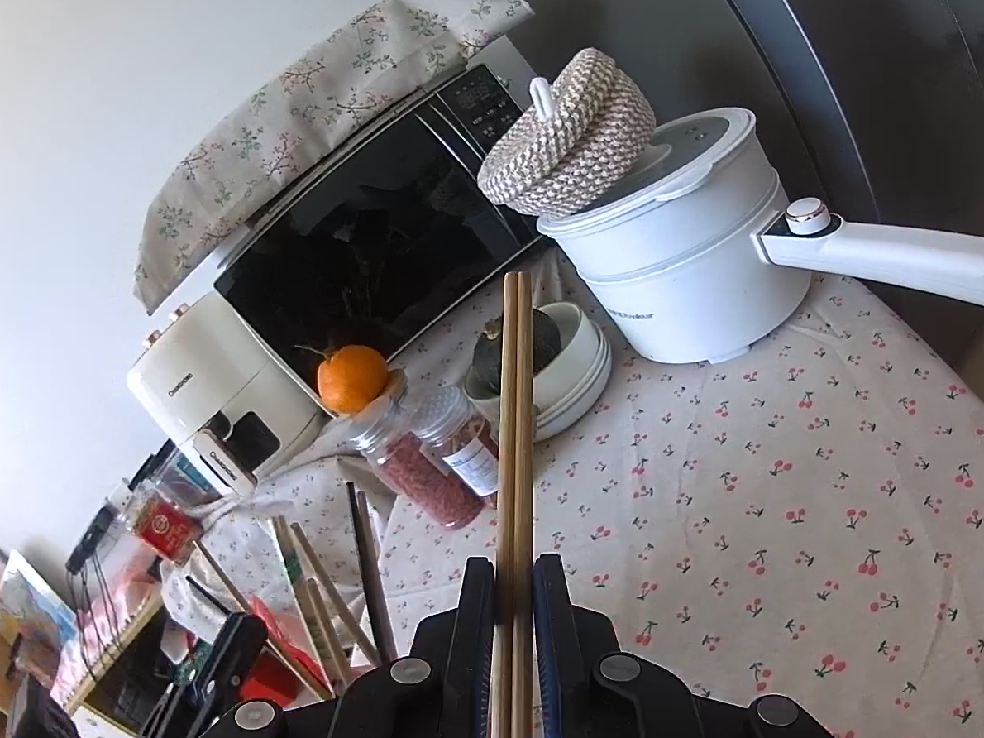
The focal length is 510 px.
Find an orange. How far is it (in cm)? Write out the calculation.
Pixel: (354, 372)
Endpoints: (321, 400), (380, 353)
Size in pixels = √((380 - 321)² + (400 - 353)²) = 75 px
Physical size ≈ 8.4 cm
Depth = focal length · physical size / size in pixels = 510 · 8.4 / 75 = 57.1 cm
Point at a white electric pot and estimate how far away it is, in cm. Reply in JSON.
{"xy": [699, 253], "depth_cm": 36.4}
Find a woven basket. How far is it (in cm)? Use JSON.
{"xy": [551, 167], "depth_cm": 35.1}
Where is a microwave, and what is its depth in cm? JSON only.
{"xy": [363, 253], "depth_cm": 58.6}
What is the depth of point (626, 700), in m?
0.07
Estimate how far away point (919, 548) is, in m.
0.22
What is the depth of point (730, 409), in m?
0.40
